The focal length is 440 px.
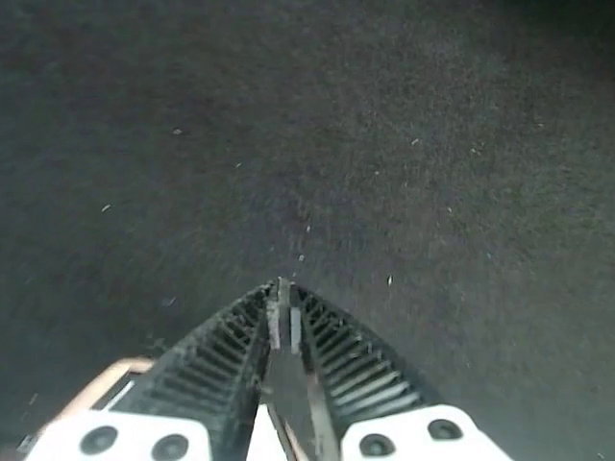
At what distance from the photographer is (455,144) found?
178 millimetres

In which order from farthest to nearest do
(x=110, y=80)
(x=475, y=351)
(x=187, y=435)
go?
(x=475, y=351)
(x=110, y=80)
(x=187, y=435)

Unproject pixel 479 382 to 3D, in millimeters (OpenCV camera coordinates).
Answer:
(86, 77, 214)

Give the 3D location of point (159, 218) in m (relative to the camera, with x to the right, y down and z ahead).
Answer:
(-0.058, -0.002, 0.177)

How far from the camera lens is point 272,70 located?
0.16 m

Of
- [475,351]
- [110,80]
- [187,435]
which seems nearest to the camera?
[187,435]

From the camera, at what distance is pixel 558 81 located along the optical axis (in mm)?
174

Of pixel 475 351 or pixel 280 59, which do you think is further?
pixel 475 351

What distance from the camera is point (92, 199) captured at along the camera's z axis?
0.17 m

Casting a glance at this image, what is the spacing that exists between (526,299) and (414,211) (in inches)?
2.76

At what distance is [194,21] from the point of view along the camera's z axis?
0.16m

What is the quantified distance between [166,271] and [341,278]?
0.246 ft

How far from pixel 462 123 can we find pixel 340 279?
0.08m

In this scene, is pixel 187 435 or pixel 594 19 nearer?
pixel 187 435

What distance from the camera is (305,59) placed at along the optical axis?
164 mm

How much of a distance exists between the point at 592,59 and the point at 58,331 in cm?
24.6

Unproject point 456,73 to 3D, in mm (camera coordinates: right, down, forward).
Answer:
(60, -58, 170)

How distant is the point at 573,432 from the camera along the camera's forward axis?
0.747ft

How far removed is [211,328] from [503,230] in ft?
0.46

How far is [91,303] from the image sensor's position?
0.19m

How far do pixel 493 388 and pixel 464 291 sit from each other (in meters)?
0.06

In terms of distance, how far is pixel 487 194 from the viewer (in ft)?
0.61
